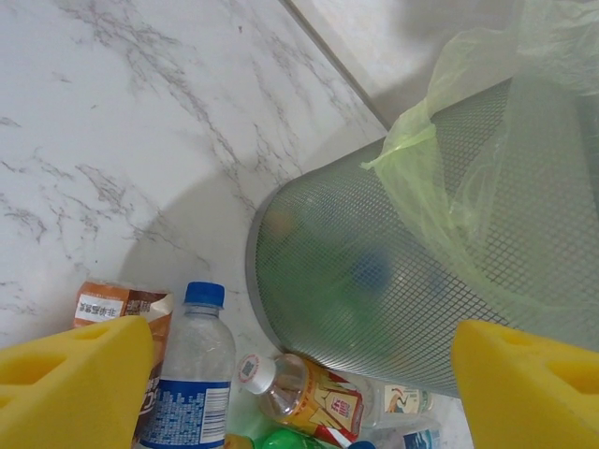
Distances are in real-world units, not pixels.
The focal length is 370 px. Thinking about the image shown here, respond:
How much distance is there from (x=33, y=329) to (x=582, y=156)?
0.313m

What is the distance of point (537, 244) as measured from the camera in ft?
0.528

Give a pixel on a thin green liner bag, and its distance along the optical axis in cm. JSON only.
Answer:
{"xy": [440, 141], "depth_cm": 22.0}

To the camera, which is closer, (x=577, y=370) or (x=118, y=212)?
(x=577, y=370)

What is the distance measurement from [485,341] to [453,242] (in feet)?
0.403

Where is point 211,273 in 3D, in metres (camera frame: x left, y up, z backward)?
(0.079, -0.046, -0.330)

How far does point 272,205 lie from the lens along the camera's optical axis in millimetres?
366

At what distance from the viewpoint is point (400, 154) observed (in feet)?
0.754

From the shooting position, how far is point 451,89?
0.803 feet

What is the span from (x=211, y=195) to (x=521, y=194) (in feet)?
0.839

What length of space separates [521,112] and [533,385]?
0.143 metres

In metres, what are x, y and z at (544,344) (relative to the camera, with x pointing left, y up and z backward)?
(-0.051, -0.025, -0.076)

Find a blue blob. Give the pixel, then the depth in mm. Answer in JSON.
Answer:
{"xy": [372, 270], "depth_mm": 247}

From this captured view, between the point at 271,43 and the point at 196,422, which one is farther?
the point at 271,43

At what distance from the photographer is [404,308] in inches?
9.10

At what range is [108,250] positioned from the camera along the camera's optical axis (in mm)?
272

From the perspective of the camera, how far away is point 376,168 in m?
0.250

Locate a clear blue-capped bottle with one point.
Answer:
[197, 366]

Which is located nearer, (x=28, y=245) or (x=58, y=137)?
(x=28, y=245)

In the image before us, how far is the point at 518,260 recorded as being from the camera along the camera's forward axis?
16.8 centimetres
